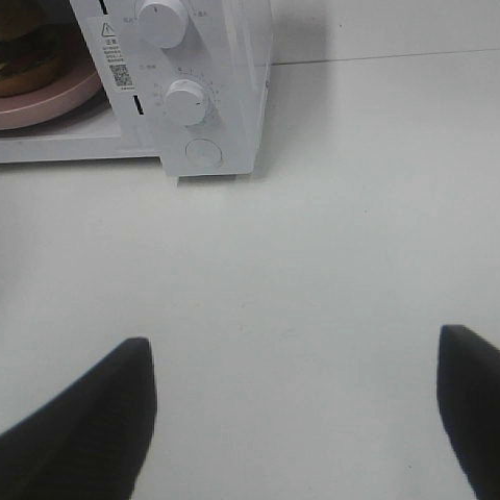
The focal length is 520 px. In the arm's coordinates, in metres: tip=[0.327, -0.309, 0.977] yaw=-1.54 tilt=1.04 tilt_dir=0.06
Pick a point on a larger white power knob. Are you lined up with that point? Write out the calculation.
Larger white power knob: pixel (164, 20)
Where the gripper would land if it went straight down: below the picture
Gap right in the picture ≈ -0.099 m
Gap up in the picture ≈ 0.336 m
Picture right, in the arm's axes = (cos(yaw), sin(yaw)) = (cos(-1.54), sin(-1.54)) = (0.031, -1.000)
Picture up, in the arm's axes = (-sin(yaw), cos(yaw)) = (1.000, 0.031)
Move = gap right · picture right + gap up · picture up = -0.099 · (0.031, -1.000) + 0.336 · (1.000, 0.031) = (0.333, 0.109) m
New position = tip + move = (0.327, -0.309) + (0.333, 0.109) = (0.660, -0.200) m
Distance to move = √(0.333² + 0.109²) = 0.350 m
Lined up (within 0.02 m)? 0.350 ≥ 0.02, so no
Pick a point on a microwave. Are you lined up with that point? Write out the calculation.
Microwave: pixel (164, 80)
Where the gripper would land if it went straight down: below the picture
Gap right in the picture ≈ -0.112 m
Gap up in the picture ≈ 0.346 m
Picture right, in the arm's axes = (cos(yaw), sin(yaw)) = (cos(-1.54), sin(-1.54)) = (0.031, -1.000)
Picture up, in the arm's axes = (-sin(yaw), cos(yaw)) = (1.000, 0.031)
Move = gap right · picture right + gap up · picture up = -0.112 · (0.031, -1.000) + 0.346 · (1.000, 0.031) = (0.343, 0.123) m
New position = tip + move = (0.327, -0.309) + (0.343, 0.123) = (0.670, -0.186) m
Distance to move = √(0.343² + 0.123²) = 0.364 m
Lined up (within 0.02 m)? 0.364 ≥ 0.02, so no
